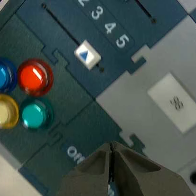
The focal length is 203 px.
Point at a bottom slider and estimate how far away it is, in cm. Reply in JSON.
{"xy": [88, 54], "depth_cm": 15.6}
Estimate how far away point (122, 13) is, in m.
0.161
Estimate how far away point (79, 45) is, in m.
0.170
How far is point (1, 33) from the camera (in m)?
0.176
